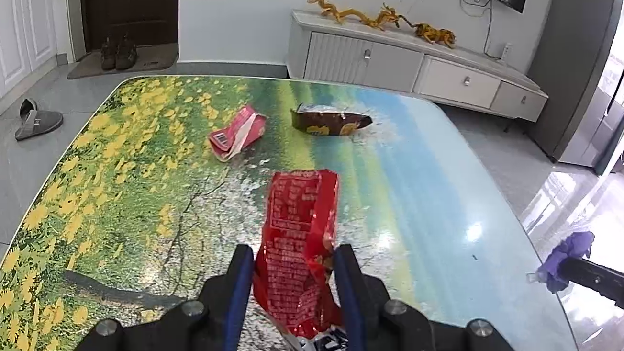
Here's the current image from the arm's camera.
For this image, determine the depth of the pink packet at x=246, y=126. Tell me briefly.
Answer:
That's 0.318m.
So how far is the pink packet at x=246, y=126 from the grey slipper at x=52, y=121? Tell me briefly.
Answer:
1.324m or so.
